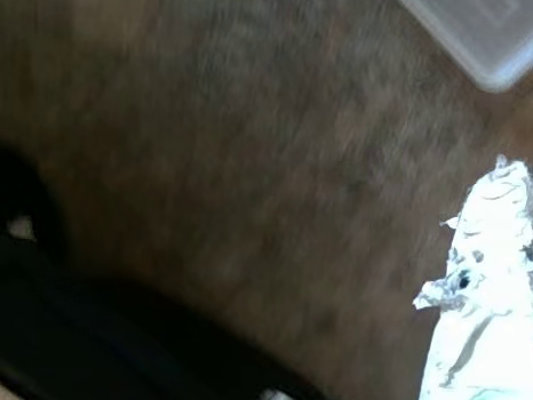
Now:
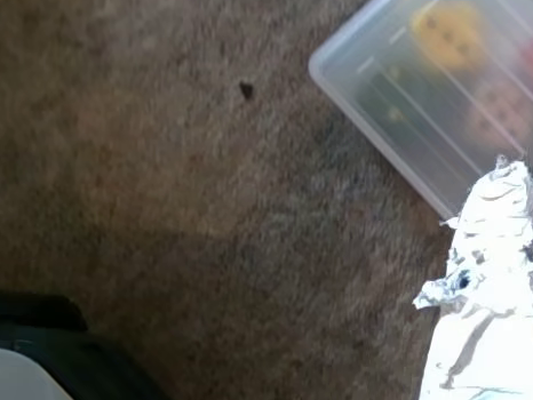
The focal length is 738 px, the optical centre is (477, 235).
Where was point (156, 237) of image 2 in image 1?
[96, 56]
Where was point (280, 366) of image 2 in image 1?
[266, 210]
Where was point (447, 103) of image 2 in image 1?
out of view
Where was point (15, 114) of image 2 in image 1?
out of view
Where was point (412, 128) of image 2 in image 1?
out of view
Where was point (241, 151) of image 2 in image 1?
out of view
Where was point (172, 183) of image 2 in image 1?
out of view
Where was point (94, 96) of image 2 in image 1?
out of view
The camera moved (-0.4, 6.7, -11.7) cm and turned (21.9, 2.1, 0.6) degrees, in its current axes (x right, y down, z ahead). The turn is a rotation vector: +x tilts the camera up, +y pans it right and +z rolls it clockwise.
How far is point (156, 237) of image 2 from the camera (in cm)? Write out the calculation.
Same point in image 1: (96, 56)
Lens distortion: small
With the camera's turn undone = (96, 56) rotated by (-21.9, -2.1, -0.6) degrees = (67, 346)
Parallax in y = 346 - 237 = 109 px
Pixels from centre = 346 - 235 = 111 px
Depth = (focal length * move down - pixels from centre * move ahead) / parallax = (738 * 6.7 - 111 * (-11.7)) / 109 = (4944.6 - (-1298.7)) / 109 = 6243.3 / 109 = 57.3 cm
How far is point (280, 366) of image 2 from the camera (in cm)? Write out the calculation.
Same point in image 1: (266, 210)
Lens distortion: small
With the camera's turn undone = (266, 210) rotated by (-21.9, -2.1, -0.6) degrees = (223, 507)
Parallax in y = 507 - 366 = 141 px
Pixels from centre = 507 - 235 = 272 px
Depth = (focal length * move down - pixels from centre * move ahead) / parallax = (738 * 6.7 - 272 * (-11.7)) / 141 = (4944.6 - (-3182.4)) / 141 = 8127 / 141 = 57.6 cm
